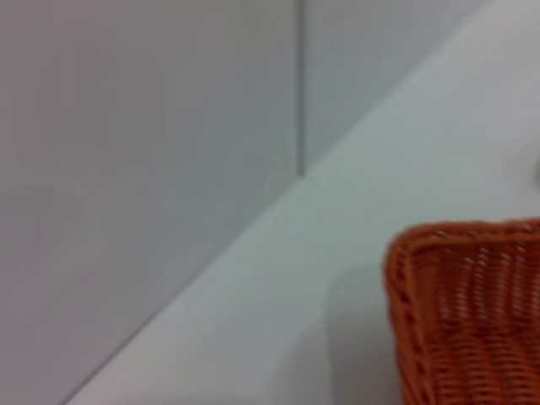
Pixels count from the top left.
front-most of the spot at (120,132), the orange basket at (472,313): The spot at (120,132)
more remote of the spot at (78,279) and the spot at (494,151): The spot at (494,151)
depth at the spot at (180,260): 38.0 cm
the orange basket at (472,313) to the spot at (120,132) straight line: 25.8 cm
